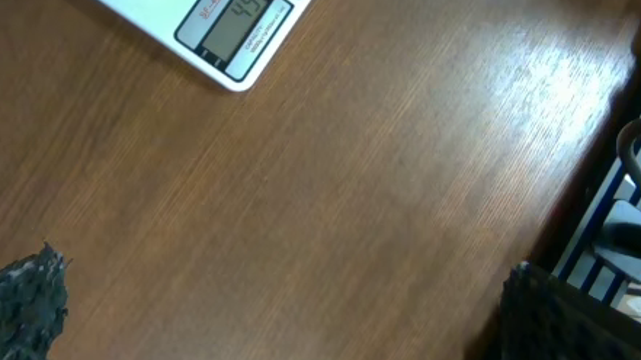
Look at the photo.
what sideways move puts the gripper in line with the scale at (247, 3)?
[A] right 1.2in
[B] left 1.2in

[B] left 1.2in

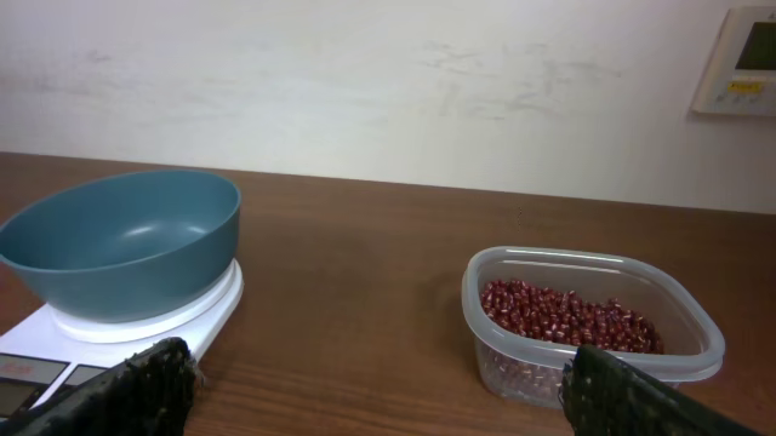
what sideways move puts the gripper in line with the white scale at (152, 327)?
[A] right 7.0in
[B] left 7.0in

[B] left 7.0in

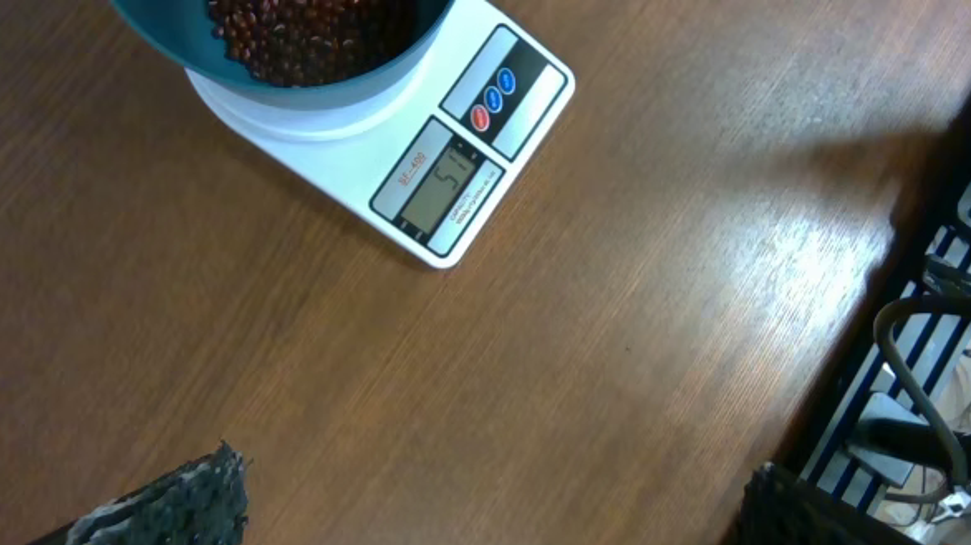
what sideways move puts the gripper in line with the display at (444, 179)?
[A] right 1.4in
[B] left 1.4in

[B] left 1.4in

